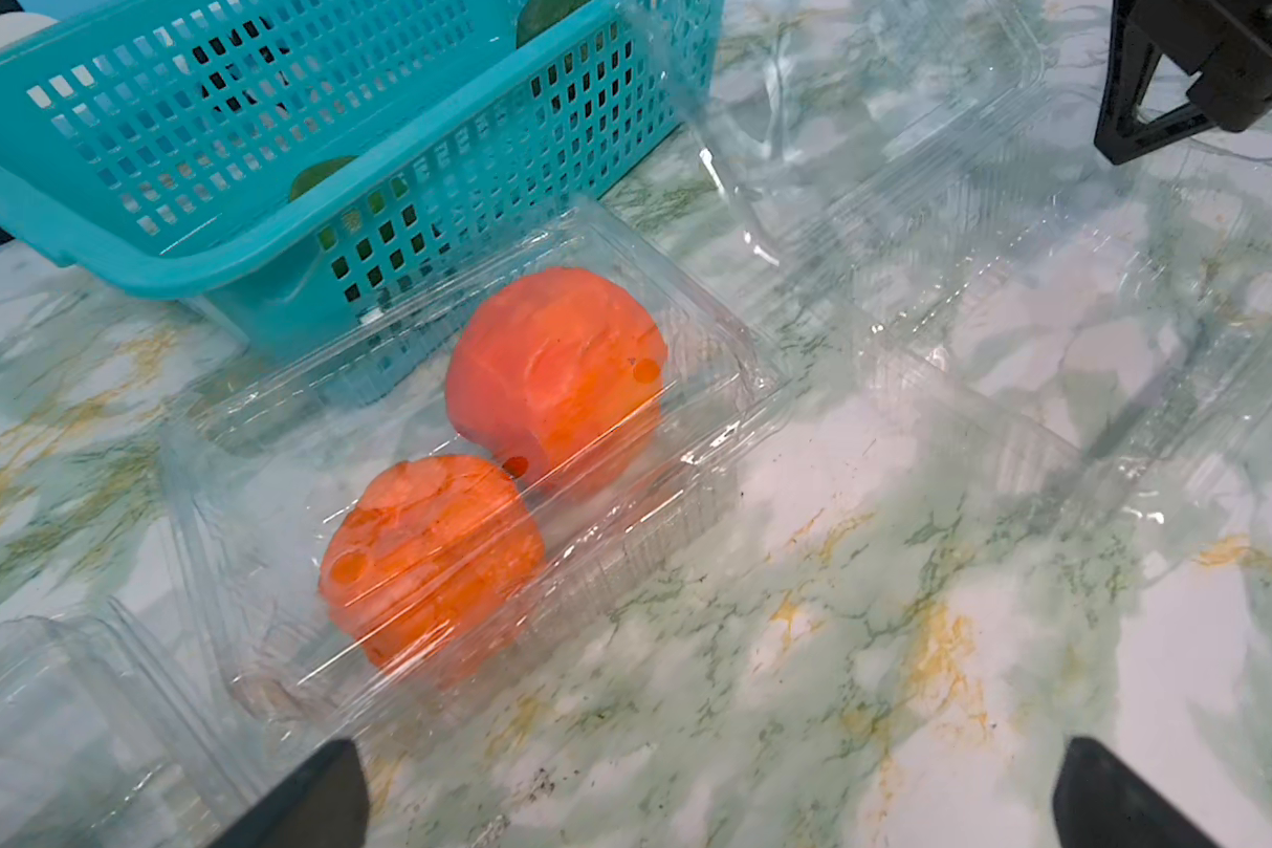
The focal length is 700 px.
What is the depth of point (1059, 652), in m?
0.215
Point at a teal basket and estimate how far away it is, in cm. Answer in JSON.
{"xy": [133, 137], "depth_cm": 37.3}
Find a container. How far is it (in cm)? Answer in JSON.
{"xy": [273, 456], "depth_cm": 29.9}
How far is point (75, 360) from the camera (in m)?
0.352
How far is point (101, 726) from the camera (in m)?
0.233
